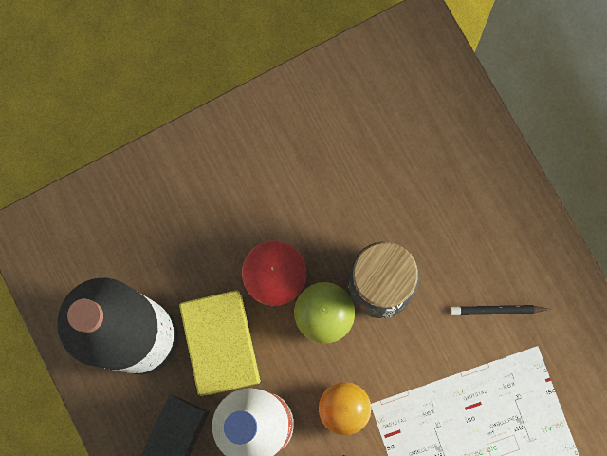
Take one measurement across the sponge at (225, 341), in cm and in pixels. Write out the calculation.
True size: about 7.3 cm
Edge pixels: (189, 350), (250, 336)
Apparent size = sqrt((250 - 189)^2 + (350 - 336)^2) = 63 px
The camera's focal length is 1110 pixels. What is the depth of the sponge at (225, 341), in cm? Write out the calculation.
Distance from the camera = focal length * true size / apparent size = 1110 * 7.3 / 63 = 128.6 cm
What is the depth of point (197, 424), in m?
1.25
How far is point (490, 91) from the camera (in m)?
1.36
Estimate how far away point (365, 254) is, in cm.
120.8
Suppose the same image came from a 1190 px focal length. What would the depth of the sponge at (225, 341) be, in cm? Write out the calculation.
Distance from the camera = focal length * true size / apparent size = 1190 * 7.3 / 63 = 137.9 cm
